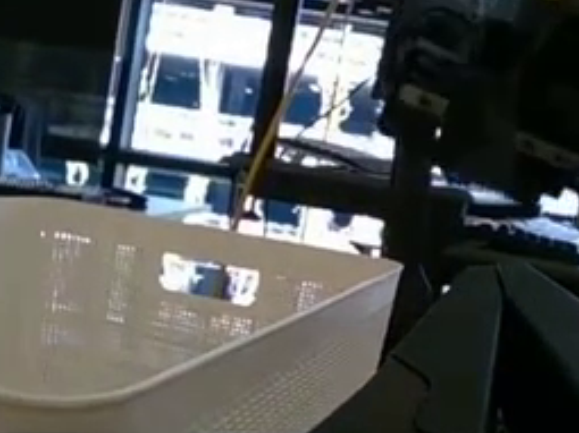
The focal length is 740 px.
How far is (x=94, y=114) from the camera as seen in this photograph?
11.079 feet

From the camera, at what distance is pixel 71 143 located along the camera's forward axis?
3.362 meters

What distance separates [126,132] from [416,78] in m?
3.134

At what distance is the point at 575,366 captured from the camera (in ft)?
0.225

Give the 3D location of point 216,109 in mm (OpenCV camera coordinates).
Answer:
(-312, -483, 3376)

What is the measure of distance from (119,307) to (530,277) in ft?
1.455

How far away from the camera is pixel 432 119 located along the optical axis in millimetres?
405

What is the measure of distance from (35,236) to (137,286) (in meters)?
0.084

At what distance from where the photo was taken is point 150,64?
3.421 m

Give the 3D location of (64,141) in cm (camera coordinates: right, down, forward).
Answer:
(-95.5, -33.2, 336.7)

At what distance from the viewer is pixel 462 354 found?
0.241 ft

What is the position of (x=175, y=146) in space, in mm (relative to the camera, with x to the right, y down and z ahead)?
(-491, -320, 3400)

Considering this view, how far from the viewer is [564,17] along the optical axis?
384mm

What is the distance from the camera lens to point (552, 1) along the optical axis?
0.425 m

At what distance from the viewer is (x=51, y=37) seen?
340.1 centimetres

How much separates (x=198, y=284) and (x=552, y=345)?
0.432 metres
